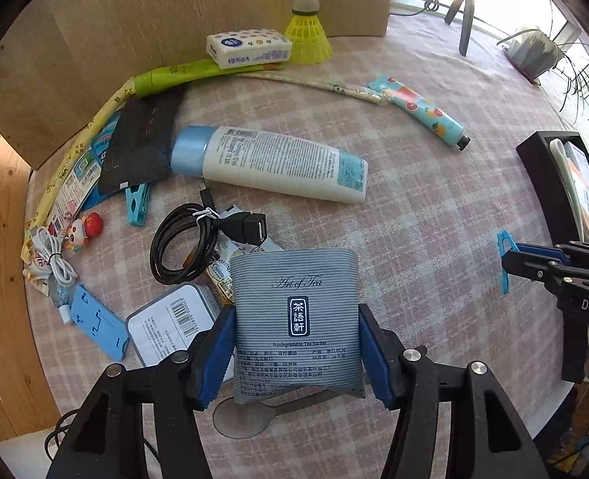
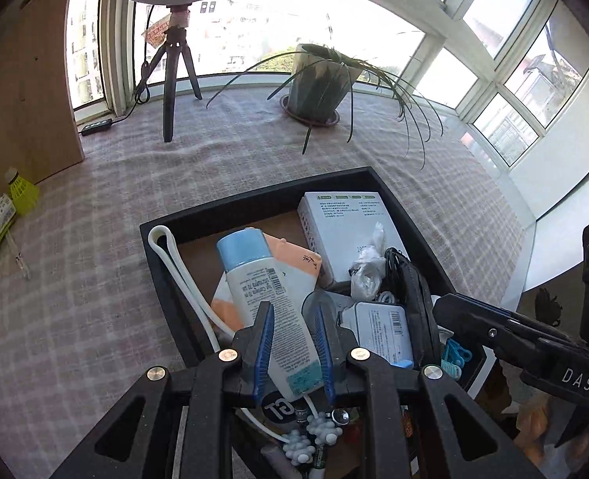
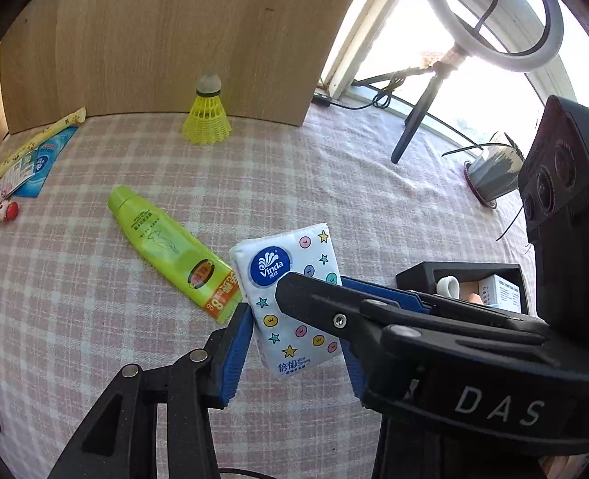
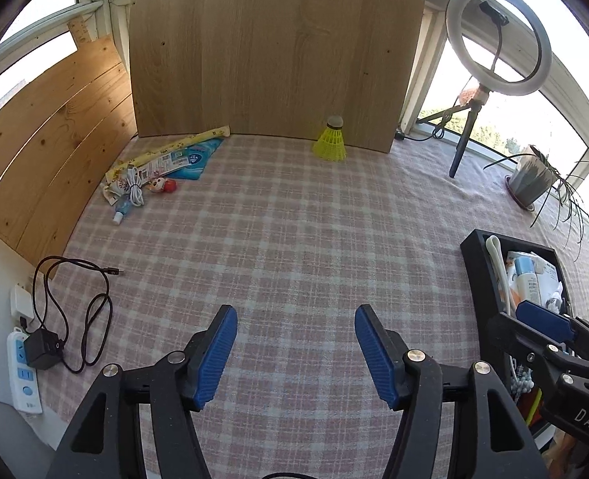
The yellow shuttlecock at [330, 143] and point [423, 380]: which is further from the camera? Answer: the yellow shuttlecock at [330, 143]
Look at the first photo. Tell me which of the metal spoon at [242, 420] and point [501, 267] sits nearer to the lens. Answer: the metal spoon at [242, 420]
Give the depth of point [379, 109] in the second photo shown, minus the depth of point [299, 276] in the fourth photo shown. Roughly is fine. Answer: 308 millimeters
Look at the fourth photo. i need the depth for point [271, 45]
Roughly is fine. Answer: 290 millimeters
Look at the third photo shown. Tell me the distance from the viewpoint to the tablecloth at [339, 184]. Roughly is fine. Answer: 269 millimeters
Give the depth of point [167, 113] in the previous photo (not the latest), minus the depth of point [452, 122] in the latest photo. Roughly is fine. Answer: -223 millimeters
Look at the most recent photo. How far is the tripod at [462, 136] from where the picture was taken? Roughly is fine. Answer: 368 millimeters
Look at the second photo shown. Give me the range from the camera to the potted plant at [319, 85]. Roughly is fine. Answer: 344 millimeters
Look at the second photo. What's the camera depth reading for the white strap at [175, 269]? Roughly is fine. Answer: 174 millimeters
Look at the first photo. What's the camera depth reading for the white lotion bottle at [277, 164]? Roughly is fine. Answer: 141 millimeters
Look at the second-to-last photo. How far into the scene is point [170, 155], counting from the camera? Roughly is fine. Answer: 218 millimeters
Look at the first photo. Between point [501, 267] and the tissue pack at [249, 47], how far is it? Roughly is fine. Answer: 292 millimeters
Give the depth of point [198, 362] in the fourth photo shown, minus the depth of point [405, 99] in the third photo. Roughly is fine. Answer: -328 millimeters
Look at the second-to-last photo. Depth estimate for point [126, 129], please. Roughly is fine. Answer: 215 millimeters
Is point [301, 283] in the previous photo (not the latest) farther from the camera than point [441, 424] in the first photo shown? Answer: no
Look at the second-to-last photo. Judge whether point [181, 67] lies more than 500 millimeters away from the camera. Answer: no
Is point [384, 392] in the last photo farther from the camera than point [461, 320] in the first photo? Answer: no
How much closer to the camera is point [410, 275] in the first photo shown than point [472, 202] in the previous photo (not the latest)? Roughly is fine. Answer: 222 millimeters
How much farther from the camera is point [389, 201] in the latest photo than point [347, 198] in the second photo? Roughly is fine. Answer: 60 millimeters
